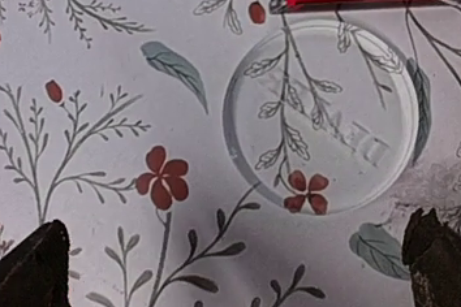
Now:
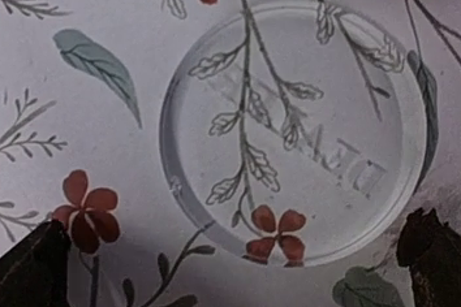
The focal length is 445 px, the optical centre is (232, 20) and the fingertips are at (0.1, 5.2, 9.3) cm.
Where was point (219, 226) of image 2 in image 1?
[264, 186]
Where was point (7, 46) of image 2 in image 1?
[103, 53]
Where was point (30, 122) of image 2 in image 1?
[121, 111]
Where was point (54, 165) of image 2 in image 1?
[139, 143]
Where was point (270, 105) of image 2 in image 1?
[303, 96]
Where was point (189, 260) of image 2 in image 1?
[240, 214]
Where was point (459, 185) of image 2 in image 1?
[448, 162]
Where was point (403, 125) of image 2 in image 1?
[402, 113]
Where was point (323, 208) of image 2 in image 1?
[341, 173]
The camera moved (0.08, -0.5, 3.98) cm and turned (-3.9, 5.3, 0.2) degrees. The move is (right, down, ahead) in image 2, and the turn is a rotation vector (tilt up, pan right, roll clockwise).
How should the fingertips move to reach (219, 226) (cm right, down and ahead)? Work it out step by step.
In image 1: (264, 186)
Lens distortion: large, but it mostly cancels out here
Without the rotation = (264, 186) rotated by (3.9, -5.3, -0.2) degrees = (223, 152)
Disparity in y = 152 − 226 = -74 px
Pixels from centre = 152 − 20 = 132 px
Depth = (focal length × move down − pixels from centre × move ahead) / disparity = (445 × (-0.5) − 132 × 3.98) / (-74) = (-222.5 − 525.36) / (-74) = -747.86 / (-74) = 10.1 cm
Right of the camera ≈ -0.3 cm
Down from the camera ≈ 5.1 cm
Offset = (right, down, depth) − fingertips = (-0.3, 5.1, 10.1) − (0.1, 5.2, 9.3) = (-0.4, -0.1, 0.8) cm
Would closing now pinch that exact spot? maybe
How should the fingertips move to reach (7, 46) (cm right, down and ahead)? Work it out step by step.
In image 1: (103, 53)
Lens distortion: too large to triangulate
Estimated depth ≈ 10.9 cm
Right of the camera ≈ -6.0 cm
Down from the camera ≈ 0.7 cm
Offset = (right, down, depth) − fingertips = (-6.0, 0.7, 10.9) − (0.1, 5.2, 9.3) = (-6.1, -4.5, 1.6) cm
Would closing now pinch that exact spot? no
